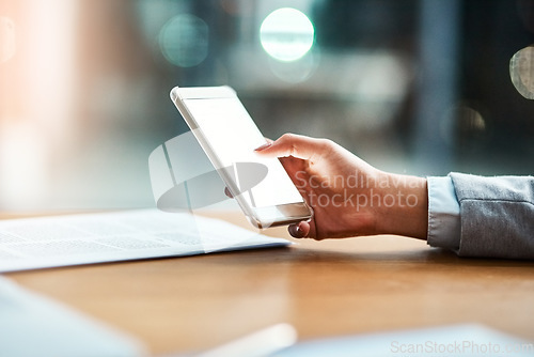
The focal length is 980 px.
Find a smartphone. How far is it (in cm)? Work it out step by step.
Position in the image: (240, 155)
Edges: (190, 88), (289, 223)
Size in the image = sqrt((289 - 190)^2 + (223 - 88)^2) = 167 px
True size: about 13.0 cm
Distance from the camera = focal length * true size / size in the image = 980 * 13.0 / 167 = 76.3 cm
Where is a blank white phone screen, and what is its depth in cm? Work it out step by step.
Position in the image: (241, 148)
Edges: (202, 99), (287, 203)
Size in the image = sqrt((287 - 202)^2 + (203 - 99)^2) = 134 px
True size: about 10.5 cm
Distance from the camera = focal length * true size / size in the image = 980 * 10.5 / 134 = 76.8 cm
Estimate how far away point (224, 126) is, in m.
0.77
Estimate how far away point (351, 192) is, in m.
0.77
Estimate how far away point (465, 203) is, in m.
0.73
